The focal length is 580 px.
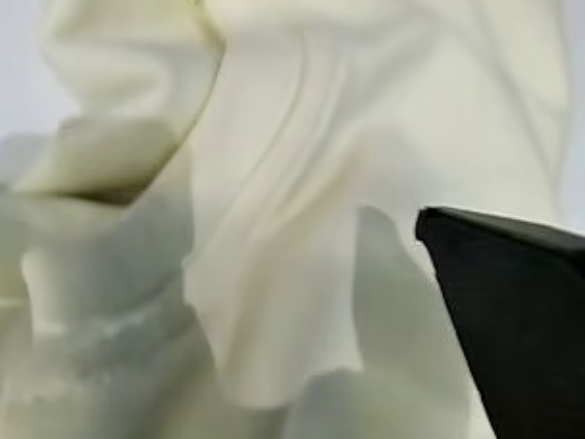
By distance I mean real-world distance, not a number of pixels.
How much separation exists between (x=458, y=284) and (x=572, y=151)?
0.127 meters

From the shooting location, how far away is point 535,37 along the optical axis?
218mm

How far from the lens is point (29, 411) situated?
0.301ft

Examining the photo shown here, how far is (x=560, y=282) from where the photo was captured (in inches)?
2.93

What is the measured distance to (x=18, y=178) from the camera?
12.8 cm

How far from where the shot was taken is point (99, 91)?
0.145m

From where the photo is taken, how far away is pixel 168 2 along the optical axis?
16.5 centimetres

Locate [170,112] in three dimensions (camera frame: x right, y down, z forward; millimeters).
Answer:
(-31, -27, 145)

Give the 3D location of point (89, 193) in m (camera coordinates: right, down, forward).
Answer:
(-0.047, -0.006, 0.129)

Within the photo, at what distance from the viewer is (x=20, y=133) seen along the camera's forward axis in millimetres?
132

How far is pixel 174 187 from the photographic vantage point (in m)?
0.136

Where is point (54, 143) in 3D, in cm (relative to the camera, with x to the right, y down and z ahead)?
(-5.8, -1.9, 13.5)

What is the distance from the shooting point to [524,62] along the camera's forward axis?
0.210m

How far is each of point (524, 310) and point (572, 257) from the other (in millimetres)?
10
